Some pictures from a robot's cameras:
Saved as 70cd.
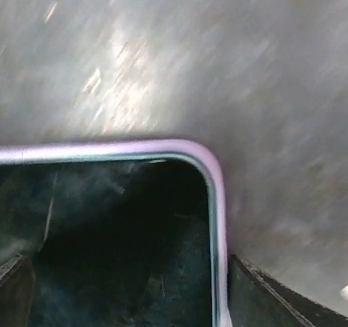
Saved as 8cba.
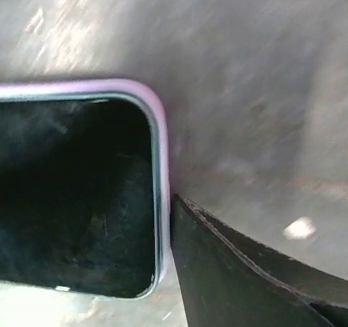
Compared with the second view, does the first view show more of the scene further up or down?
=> up
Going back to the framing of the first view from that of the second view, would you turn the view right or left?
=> left
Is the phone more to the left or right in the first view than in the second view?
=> right
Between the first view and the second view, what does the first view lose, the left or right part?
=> right
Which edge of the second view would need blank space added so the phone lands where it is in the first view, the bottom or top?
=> top
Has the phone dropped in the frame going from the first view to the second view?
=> no
